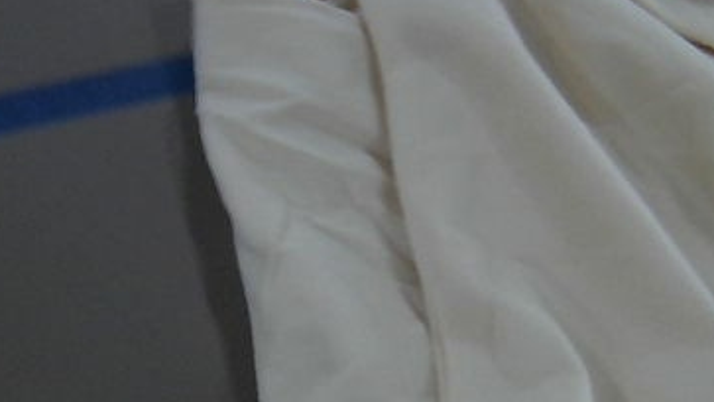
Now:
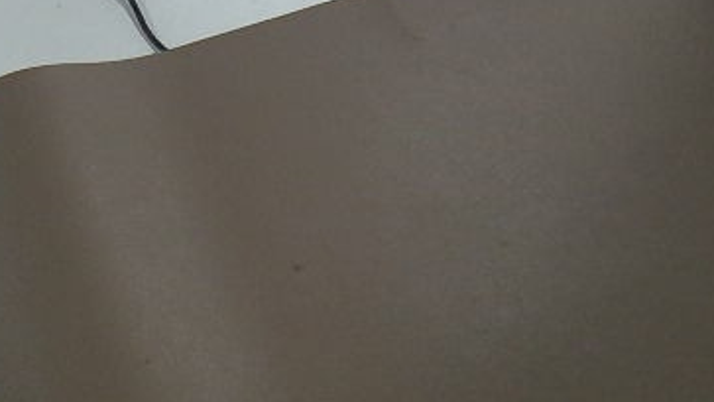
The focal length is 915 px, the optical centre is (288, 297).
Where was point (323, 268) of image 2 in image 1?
out of view
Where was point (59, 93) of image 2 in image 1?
out of view
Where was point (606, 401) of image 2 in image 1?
out of view
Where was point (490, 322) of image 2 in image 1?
out of view
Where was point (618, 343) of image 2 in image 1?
out of view
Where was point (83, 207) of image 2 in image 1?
out of view
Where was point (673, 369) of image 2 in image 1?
out of view
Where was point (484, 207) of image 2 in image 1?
out of view
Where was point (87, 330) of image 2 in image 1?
out of view
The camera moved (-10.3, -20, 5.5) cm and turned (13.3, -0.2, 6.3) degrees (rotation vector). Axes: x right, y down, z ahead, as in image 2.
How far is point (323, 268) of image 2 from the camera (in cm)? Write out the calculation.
Match in image 1: out of view, so can't triangulate
Estimated depth ≈ 31.5 cm
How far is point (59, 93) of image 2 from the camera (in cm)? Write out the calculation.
Match in image 1: out of view, so can't triangulate
Estimated depth ≈ 35.9 cm
